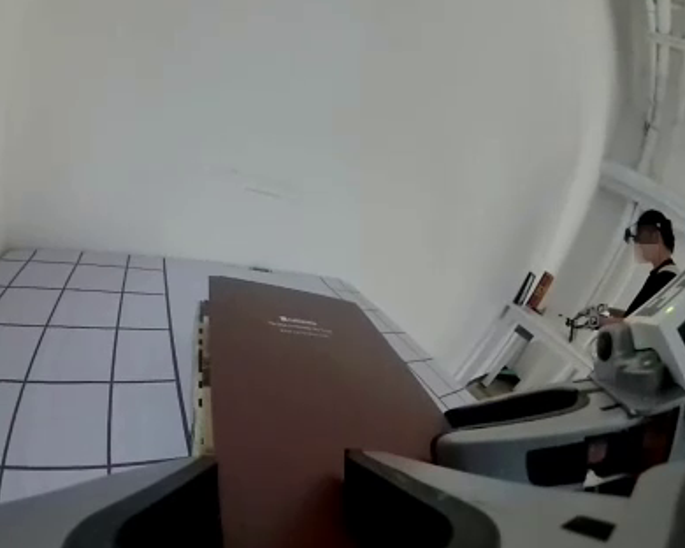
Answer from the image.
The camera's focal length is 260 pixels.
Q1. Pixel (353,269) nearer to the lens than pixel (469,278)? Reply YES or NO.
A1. YES

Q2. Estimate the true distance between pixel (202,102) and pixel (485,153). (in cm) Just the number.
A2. 68.4

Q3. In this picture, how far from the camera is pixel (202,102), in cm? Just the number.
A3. 30.0

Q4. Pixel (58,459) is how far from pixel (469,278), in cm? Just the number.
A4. 106.0

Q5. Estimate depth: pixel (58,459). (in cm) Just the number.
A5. 6.8

